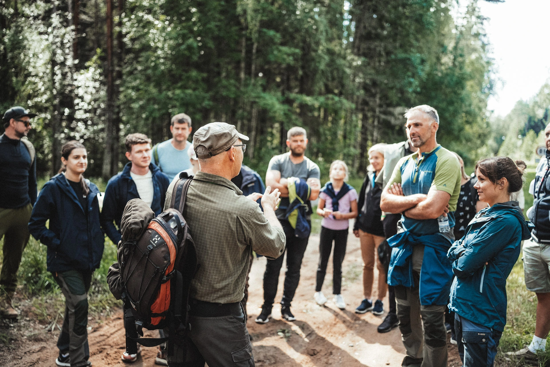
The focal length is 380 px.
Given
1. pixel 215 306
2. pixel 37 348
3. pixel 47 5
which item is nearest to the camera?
pixel 215 306

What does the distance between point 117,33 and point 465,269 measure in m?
17.1

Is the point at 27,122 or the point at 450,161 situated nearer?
the point at 450,161

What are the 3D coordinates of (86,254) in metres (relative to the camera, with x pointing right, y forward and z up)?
(-1.81, 3.65, -0.68)

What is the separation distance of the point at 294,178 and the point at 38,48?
31.4ft

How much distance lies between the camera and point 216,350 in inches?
83.6

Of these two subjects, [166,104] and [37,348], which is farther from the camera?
[166,104]

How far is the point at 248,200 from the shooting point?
7.10 ft

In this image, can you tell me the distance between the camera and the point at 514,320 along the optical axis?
4504 millimetres

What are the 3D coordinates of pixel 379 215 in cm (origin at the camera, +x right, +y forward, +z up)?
(137, 501, -42)

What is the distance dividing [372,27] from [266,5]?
299 inches

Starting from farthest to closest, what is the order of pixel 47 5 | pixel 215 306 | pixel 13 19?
pixel 47 5 → pixel 13 19 → pixel 215 306

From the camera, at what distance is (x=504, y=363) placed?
12.2 feet

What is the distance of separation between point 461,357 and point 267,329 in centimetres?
238

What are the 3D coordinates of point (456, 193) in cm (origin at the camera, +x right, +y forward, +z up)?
(168, 352, -9)

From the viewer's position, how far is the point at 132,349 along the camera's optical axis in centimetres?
224

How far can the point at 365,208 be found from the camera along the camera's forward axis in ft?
16.8

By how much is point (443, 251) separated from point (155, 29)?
530 inches

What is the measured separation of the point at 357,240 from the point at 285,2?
1032 cm

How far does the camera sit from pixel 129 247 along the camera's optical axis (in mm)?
2014

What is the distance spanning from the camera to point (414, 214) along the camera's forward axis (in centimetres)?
344

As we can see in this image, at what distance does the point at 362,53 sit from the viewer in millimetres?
19828

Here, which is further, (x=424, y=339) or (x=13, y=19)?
(x=13, y=19)
